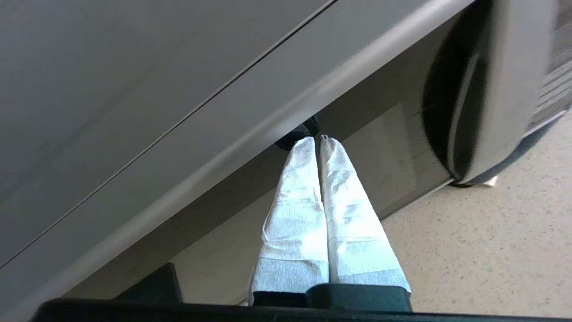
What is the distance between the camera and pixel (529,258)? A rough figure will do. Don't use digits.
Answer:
Twenty-eight centimetres
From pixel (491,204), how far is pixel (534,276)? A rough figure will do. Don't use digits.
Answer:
Eight centimetres
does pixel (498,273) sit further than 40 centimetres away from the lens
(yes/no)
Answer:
No
